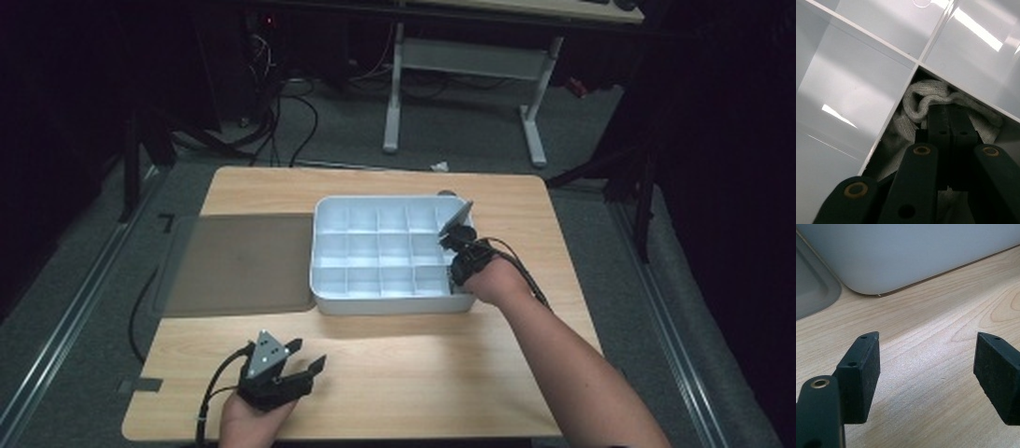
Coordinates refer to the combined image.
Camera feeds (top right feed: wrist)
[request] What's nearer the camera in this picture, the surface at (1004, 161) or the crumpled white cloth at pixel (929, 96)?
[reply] The surface at (1004, 161), by the look of it.
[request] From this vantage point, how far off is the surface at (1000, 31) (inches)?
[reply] Approximately 4.8in.
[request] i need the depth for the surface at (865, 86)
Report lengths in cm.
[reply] Roughly 13.1cm.
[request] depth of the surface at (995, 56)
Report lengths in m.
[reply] The camera is 0.123m from the surface at (995, 56).
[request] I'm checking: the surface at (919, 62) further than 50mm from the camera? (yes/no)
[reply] yes
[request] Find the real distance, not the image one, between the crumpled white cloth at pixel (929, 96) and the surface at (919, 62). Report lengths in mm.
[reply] Estimated: 32mm.
